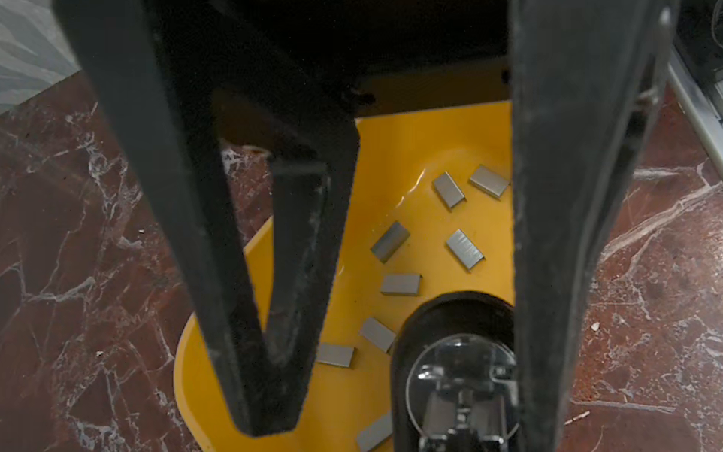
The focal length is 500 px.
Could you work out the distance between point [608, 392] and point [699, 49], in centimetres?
Around 20.9 cm.
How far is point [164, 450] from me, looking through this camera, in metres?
Point [164, 450] sits about 0.371 m away.
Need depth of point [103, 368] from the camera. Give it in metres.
Approximately 0.435 m.
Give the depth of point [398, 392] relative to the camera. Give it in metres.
The camera is 0.109 m from point [398, 392].
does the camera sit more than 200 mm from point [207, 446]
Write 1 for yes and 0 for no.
1
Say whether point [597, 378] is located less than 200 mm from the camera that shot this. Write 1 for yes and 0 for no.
0
